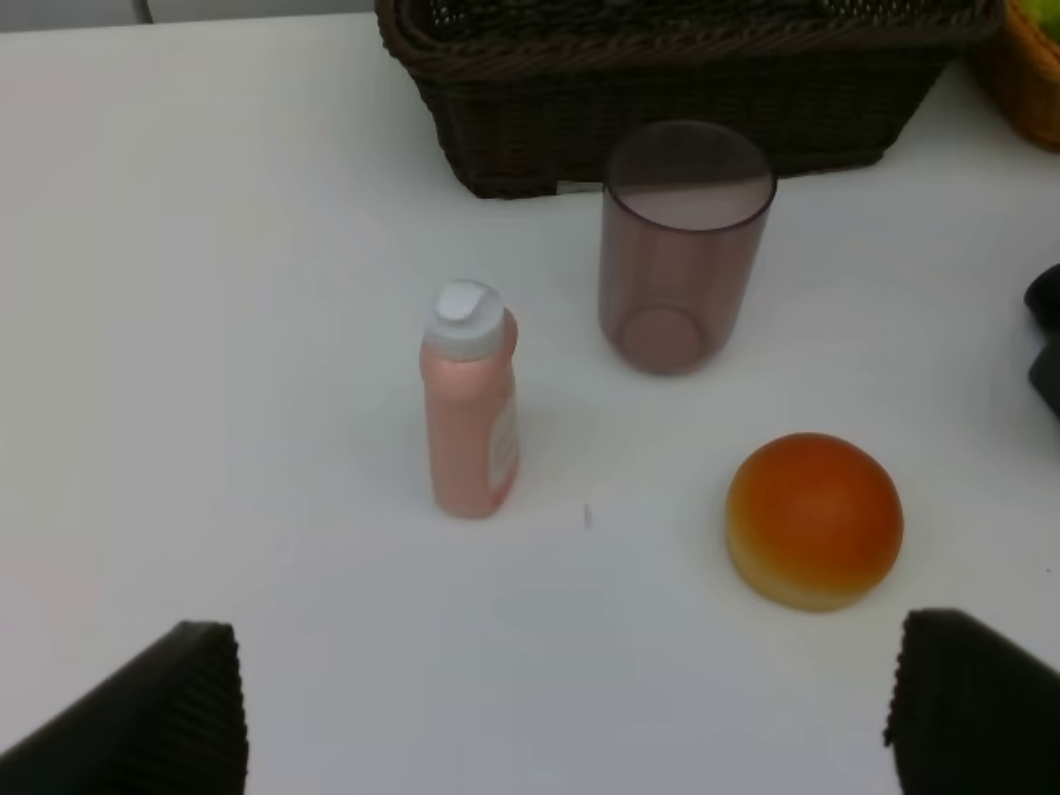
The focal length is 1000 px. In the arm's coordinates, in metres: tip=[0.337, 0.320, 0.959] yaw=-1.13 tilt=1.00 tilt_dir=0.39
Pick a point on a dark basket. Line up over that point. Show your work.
Dark basket: at (663, 81)
Where the gripper would land: below the picture
Gap right in the picture ≈ 0.073 m
Gap up in the picture ≈ 0.346 m
Picture right, in the arm's axes = (cos(yaw), sin(yaw)) = (cos(-1.13), sin(-1.13)) = (0.427, -0.904)
Picture up, in the arm's axes = (-sin(yaw), cos(yaw)) = (0.904, 0.427)
Move = gap right · picture right + gap up · picture up = 0.073 · (0.427, -0.904) + 0.346 · (0.904, 0.427) = (0.344, 0.082) m
Target = tip + move = (0.337, 0.320) + (0.344, 0.082) = (0.681, 0.402) m
Length of the move = √(0.344² + 0.082²) = 0.354 m
Lined up before moving (within 0.02 m)? 0.354 ≥ 0.02, so no
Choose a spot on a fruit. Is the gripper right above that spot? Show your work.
Fruit: at (815, 522)
Where the gripper would land: below the picture
Gap right in the picture ≈ 0.116 m
Gap up in the picture ≈ 0.127 m
Picture right, in the arm's axes = (cos(yaw), sin(yaw)) = (cos(-1.13), sin(-1.13)) = (0.427, -0.904)
Picture up, in the arm's axes = (-sin(yaw), cos(yaw)) = (0.904, 0.427)
Move = gap right · picture right + gap up · picture up = 0.116 · (0.427, -0.904) + 0.127 · (0.904, 0.427) = (0.164, -0.051) m
Target = tip + move = (0.337, 0.320) + (0.164, -0.051) = (0.501, 0.269) m
Length of the move = √(0.164² + (-0.051)²) = 0.172 m
Lined up (within 0.02 m)? 0.172 ≥ 0.02, so no
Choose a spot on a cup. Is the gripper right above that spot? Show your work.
Cup: at (683, 247)
Where the gripper would land: below the picture
Gap right in the picture ≈ 0.067 m
Gap up in the picture ≈ 0.222 m
Picture right, in the arm's axes = (cos(yaw), sin(yaw)) = (cos(-1.13), sin(-1.13)) = (0.427, -0.904)
Picture up, in the arm's axes = (-sin(yaw), cos(yaw)) = (0.904, 0.427)
Move = gap right · picture right + gap up · picture up = 0.067 · (0.427, -0.904) + 0.222 · (0.904, 0.427) = (0.229, 0.034) m
Target = tip + move = (0.337, 0.320) + (0.229, 0.034) = (0.566, 0.354) m
Length of the move = √(0.229² + 0.034²) = 0.232 m
Lined up (within 0.02 m)? 0.232 ≥ 0.02, so no
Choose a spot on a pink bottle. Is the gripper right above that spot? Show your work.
Pink bottle: at (472, 403)
Where the gripper would land: below the picture
Gap right in the picture ≈ -0.011 m
Gap up in the picture ≈ 0.153 m
Picture right, in the arm's axes = (cos(yaw), sin(yaw)) = (cos(-1.13), sin(-1.13)) = (0.427, -0.904)
Picture up, in the arm's axes = (-sin(yaw), cos(yaw)) = (0.904, 0.427)
Move = gap right · picture right + gap up · picture up = -0.011 · (0.427, -0.904) + 0.153 · (0.904, 0.427) = (0.134, 0.075) m
Target = tip + move = (0.337, 0.320) + (0.134, 0.075) = (0.471, 0.395) m
Length of the move = √(0.134² + 0.075²) = 0.154 m
Lined up (within 0.02 m)? 0.154 ≥ 0.02, so no
